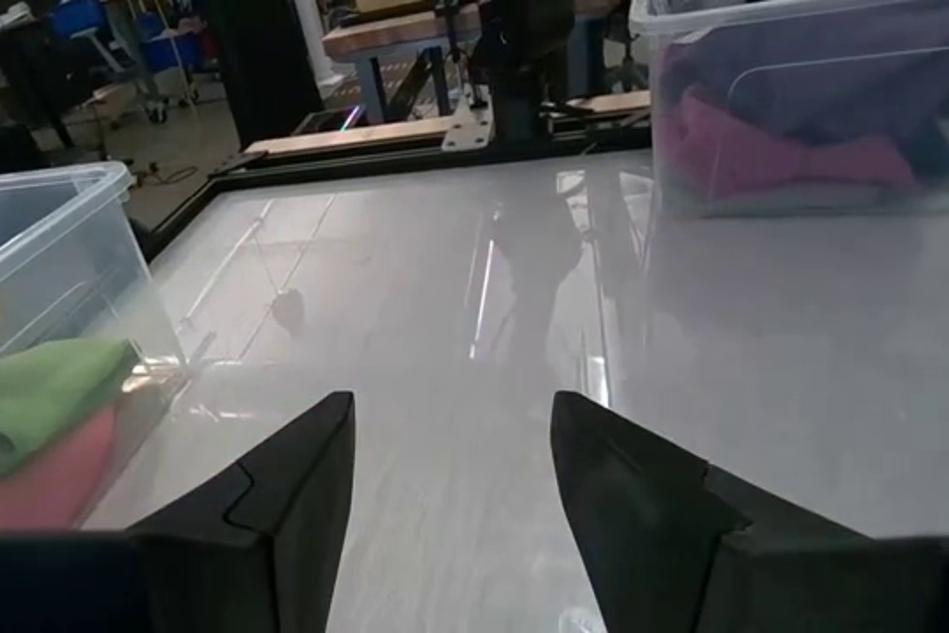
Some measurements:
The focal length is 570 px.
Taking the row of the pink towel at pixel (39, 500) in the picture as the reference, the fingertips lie above it.
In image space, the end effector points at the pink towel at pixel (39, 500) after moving down.
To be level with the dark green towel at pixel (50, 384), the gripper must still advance 17.1 cm.
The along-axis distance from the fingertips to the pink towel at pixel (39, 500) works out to 14.5 cm.
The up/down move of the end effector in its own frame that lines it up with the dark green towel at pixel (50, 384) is 7.7 cm down.
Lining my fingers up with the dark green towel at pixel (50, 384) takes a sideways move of 19.9 cm left.
